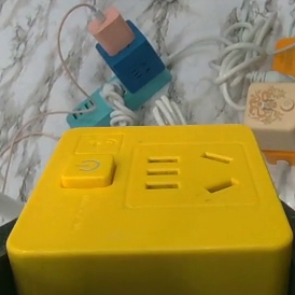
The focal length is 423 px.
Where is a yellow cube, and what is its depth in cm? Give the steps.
Pixel: (149, 251)
Opposite edges: (10, 263), (288, 263)
Size in the image = 288 - 10 = 278 px
True size: about 5.7 cm
Distance from the camera = focal length * true size / size in the image = 423 * 5.7 / 278 = 8.7 cm
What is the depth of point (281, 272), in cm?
8.8
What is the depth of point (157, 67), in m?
0.570
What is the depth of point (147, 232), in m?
0.087
